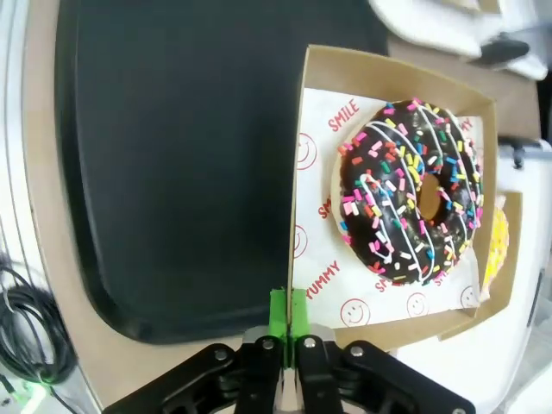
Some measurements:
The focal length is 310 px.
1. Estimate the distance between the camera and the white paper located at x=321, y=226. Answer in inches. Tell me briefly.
About 6.1 in.
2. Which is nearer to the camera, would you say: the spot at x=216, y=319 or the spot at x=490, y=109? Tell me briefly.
The spot at x=490, y=109 is the nearer one.
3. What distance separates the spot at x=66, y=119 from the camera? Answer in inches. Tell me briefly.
Depth: 7.6 in.
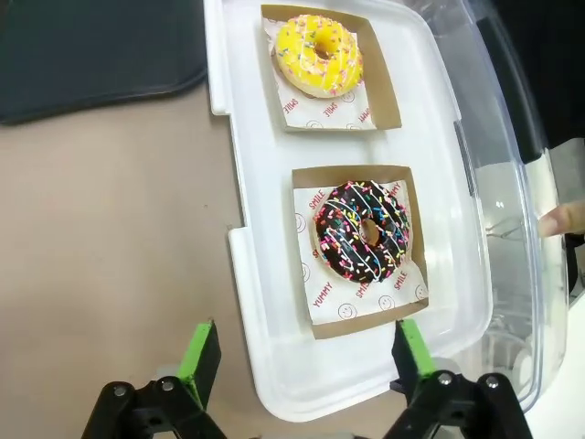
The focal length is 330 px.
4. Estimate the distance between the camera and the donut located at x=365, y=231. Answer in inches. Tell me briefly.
About 11.1 in.
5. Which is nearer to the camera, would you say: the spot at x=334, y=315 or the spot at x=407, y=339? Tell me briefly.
The spot at x=407, y=339 is the nearer one.
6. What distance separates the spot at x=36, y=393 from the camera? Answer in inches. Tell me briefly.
Depth: 8.0 in.
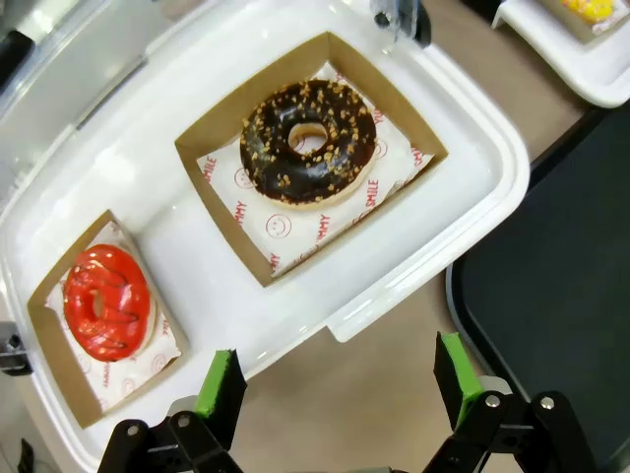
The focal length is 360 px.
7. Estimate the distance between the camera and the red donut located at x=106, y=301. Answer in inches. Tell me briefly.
About 9.3 in.
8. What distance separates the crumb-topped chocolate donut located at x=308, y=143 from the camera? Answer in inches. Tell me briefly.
Depth: 9.5 in.
